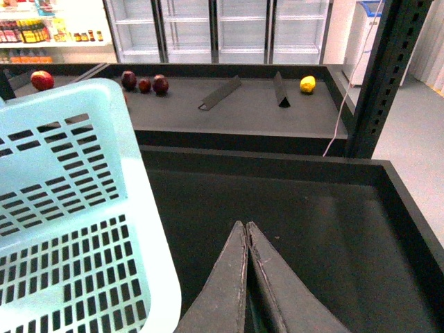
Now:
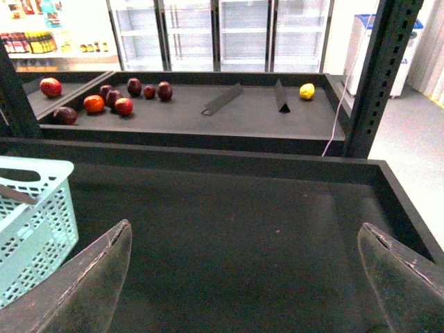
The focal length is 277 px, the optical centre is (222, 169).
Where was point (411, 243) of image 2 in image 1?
[417, 251]
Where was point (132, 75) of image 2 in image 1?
[126, 68]
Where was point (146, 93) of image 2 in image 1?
[140, 86]
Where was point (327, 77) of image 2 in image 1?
[328, 69]
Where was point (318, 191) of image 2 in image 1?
[319, 192]
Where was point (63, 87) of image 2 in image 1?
[55, 80]
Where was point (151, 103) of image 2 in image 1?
[146, 97]
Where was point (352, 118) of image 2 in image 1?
[355, 117]
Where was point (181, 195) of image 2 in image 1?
[177, 198]
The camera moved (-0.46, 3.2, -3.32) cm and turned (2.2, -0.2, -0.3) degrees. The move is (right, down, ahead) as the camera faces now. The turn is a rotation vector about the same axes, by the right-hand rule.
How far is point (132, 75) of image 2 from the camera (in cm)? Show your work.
Match in image 1: (126, 68)
Lens distortion: small
With the camera's turn undone = (126, 68) rotated by (-2.2, 0.2, 0.3) degrees = (129, 80)
Parallax in y = 80 - 75 = 5 px, too small to triangulate
Depth by eye: about 156.6 cm
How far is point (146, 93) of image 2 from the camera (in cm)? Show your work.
Match in image 1: (140, 86)
Lens distortion: small
With the camera's turn undone = (140, 86) rotated by (-2.2, 0.2, 0.3) degrees = (142, 97)
Parallax in x = 142 - 146 = -4 px, too small to triangulate
Depth by eye: about 137.4 cm
